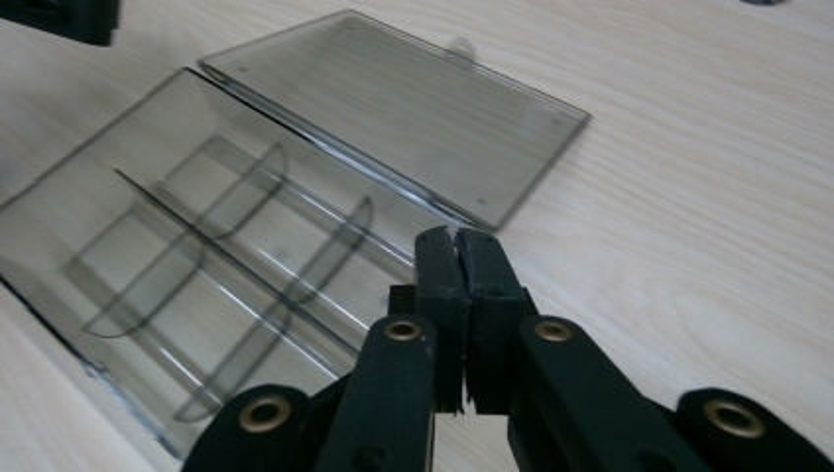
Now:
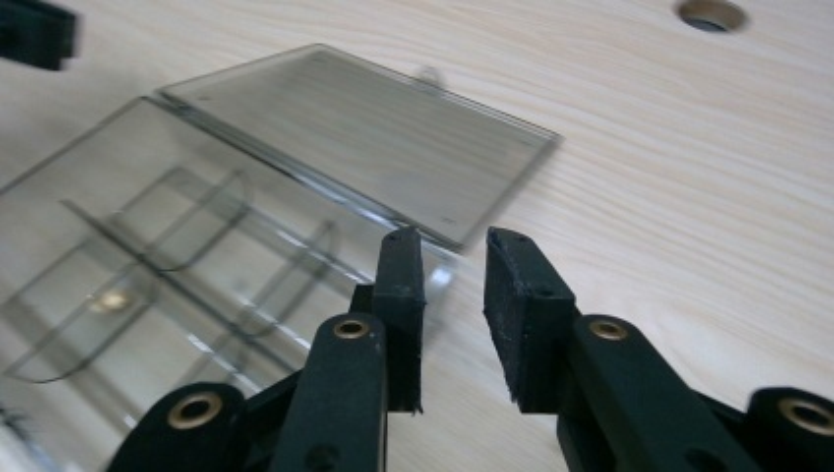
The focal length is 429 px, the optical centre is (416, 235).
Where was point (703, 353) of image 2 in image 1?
[715, 333]
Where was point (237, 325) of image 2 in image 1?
[283, 294]
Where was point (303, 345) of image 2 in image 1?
[340, 310]
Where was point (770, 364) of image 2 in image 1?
[778, 346]
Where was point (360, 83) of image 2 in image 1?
[392, 54]
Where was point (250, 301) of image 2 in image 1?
[295, 273]
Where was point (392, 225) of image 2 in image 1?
[429, 205]
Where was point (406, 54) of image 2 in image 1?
[438, 23]
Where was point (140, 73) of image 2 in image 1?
[174, 38]
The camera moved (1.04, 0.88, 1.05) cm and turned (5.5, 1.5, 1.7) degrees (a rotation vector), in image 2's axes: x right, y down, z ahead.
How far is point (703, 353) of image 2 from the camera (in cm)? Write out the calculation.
In image 1: (715, 333)
Lens distortion: small
Without the rotation = (715, 333) rotated by (-5.5, -1.5, -1.7) degrees = (709, 366)
Parallax in y = 366 - 353 = 13 px
Pixels from centre = 366 - 235 = 131 px
Depth = (focal length * move down - pixels from centre * move ahead) / parallax = (429 * 0.88 - 131 * 1.05) / 13 = (377.52 - 137.55) / 13 = 239.97 / 13 = 18.5 cm
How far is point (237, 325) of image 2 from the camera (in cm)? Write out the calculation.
In image 1: (283, 294)
Lens distortion: small
Without the rotation = (283, 294) rotated by (-5.5, -1.5, -1.7) degrees = (270, 342)
Parallax in x = 270 - 237 = 33 px
Pixels from centre = 270 - 416 = -146 px
Depth = (focal length * move right - pixels from centre * move ahead) / parallax = (429 * 1.04 - (-146) * 1.05) / 33 = (446.16 - (-153.3)) / 33 = 599.46 / 33 = 18.2 cm
